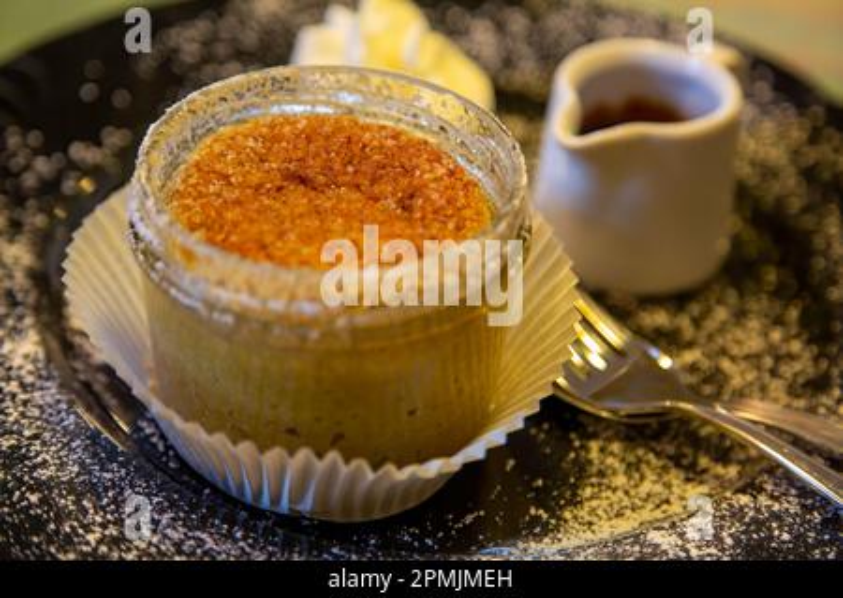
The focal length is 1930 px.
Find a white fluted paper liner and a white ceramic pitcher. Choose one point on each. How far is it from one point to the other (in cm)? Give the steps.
White fluted paper liner: at (308, 471), depth ≈ 37.7 cm
White ceramic pitcher: at (641, 165), depth ≈ 44.4 cm
Offset in the image plane ≈ 9.7 cm
Depth offset = 44.4 - 37.7 = 6.7 cm
Total distance = √(offset in the image plane² + depth offset²) = √(9.7² + 6.7²) = 11.8 cm
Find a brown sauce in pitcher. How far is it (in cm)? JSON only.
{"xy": [628, 113], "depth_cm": 47.2}
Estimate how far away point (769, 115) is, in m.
0.51
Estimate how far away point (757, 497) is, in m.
0.40
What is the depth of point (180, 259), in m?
0.37
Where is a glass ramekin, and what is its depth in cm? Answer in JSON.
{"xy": [283, 319], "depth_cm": 36.5}
